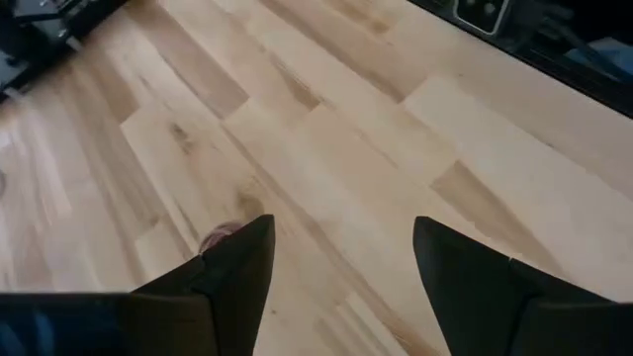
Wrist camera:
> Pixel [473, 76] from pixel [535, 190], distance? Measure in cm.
11.0 cm
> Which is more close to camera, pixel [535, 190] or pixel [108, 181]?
pixel [535, 190]
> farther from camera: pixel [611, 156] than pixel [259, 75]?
no
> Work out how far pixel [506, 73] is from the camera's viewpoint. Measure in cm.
26.8 cm
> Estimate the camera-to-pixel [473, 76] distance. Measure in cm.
27.5 cm
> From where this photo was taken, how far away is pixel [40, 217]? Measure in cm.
34.8 cm
